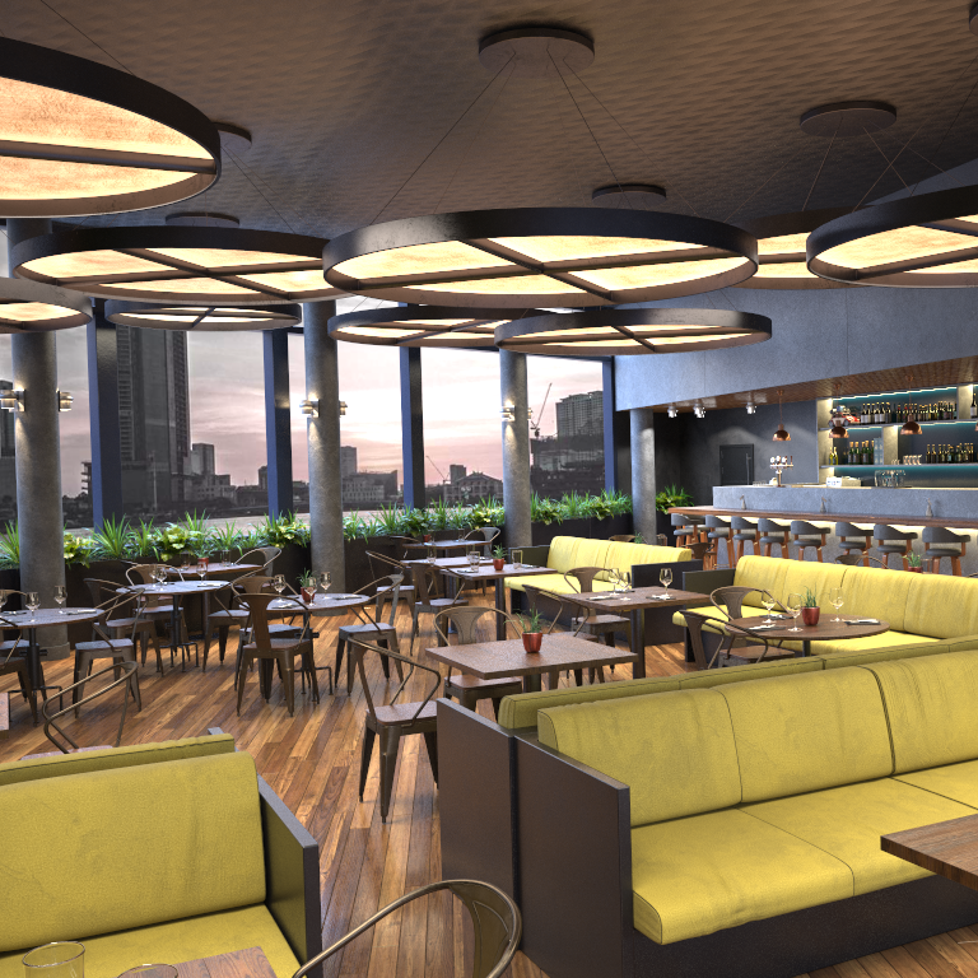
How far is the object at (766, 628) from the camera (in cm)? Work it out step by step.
Endpoints: (744, 628), (780, 626)
True size ≈ 21.6 cm
Size in pixels = √((780 - 744)² + (628 - 626)²) = 36 px
Focal length ≈ 1130 px
Distance from the camera = focal length · true size / size in pixels = 1130 · 21.6 / 36 = 678.0 cm
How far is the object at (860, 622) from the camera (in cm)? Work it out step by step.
Endpoints: (839, 620), (879, 620)
True size ≈ 24.5 cm
Size in pixels = 879 - 839 = 40 px
Distance from the camera = focal length · true size / size in pixels = 1130 · 24.5 / 40 = 692.1 cm
